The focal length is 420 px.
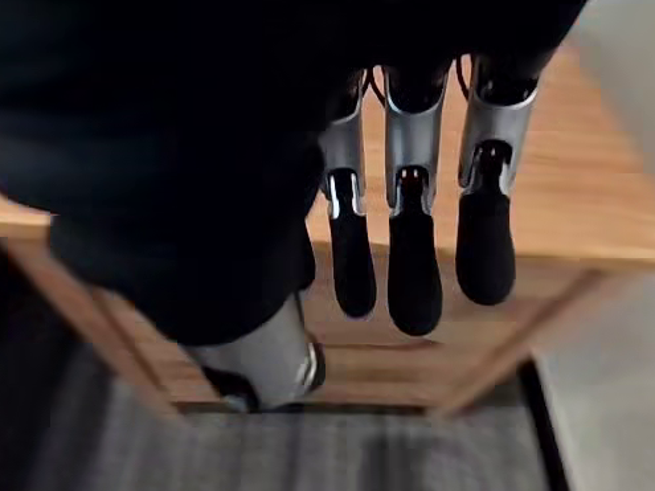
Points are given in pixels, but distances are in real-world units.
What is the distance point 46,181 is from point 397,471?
0.63 metres

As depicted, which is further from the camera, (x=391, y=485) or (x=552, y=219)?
(x=391, y=485)

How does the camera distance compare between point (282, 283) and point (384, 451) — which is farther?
point (384, 451)

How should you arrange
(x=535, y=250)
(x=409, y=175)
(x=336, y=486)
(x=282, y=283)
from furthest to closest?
(x=336, y=486)
(x=535, y=250)
(x=409, y=175)
(x=282, y=283)

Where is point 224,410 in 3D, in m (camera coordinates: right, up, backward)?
(-0.152, -0.244, -0.610)

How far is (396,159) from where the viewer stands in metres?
0.13

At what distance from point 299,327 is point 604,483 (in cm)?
61.4

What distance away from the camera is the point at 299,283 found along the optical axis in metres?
0.11

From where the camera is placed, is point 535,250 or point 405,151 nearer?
point 405,151

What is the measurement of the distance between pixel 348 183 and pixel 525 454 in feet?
2.12

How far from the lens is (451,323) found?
409 millimetres

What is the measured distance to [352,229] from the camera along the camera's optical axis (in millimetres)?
144

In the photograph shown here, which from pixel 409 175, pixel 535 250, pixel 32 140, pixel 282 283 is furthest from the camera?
pixel 535 250

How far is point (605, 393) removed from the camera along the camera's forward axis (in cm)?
54.0

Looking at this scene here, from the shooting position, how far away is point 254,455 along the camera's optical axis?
58.1 cm

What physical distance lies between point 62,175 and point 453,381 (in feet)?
1.75

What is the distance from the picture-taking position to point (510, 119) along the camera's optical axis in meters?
0.11

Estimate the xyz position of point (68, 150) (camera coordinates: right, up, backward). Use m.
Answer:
(-0.040, 0.015, -0.065)

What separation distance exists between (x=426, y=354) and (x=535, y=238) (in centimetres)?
21.0

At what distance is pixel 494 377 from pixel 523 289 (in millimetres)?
200

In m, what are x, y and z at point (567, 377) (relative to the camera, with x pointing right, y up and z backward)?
(0.357, -0.198, -0.620)

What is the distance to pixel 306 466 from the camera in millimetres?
583

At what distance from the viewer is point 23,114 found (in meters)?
0.06
